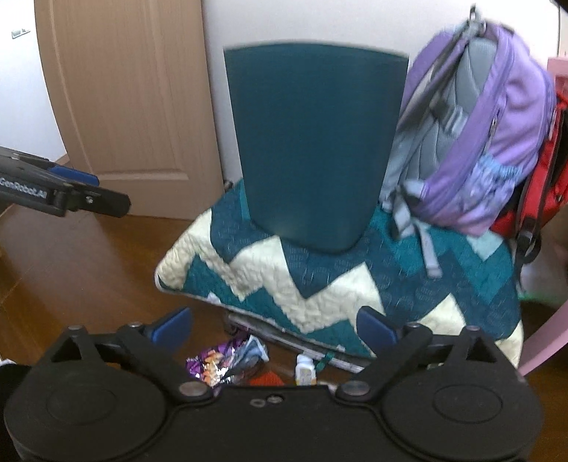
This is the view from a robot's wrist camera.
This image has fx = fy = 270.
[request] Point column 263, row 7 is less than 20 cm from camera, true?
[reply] No.
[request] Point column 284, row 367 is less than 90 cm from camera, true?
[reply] Yes.
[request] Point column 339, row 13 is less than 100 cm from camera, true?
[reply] Yes.
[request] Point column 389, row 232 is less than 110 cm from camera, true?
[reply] Yes.
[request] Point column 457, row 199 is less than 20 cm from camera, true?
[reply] No.
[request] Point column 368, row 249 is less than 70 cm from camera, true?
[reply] Yes.
